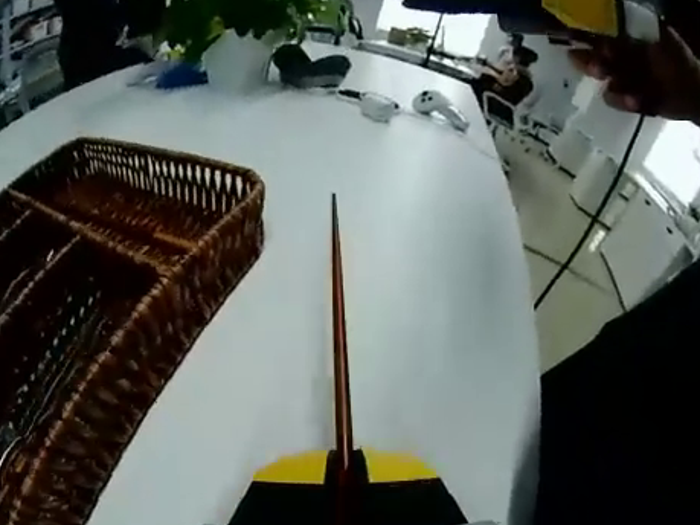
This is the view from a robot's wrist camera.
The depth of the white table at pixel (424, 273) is 24.9cm.
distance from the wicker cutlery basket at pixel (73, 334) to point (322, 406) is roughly 16.0cm
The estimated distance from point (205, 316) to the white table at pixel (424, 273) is 16.4cm.
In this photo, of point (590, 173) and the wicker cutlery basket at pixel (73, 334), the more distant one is point (590, 173).
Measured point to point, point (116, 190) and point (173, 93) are 39.4cm apart.
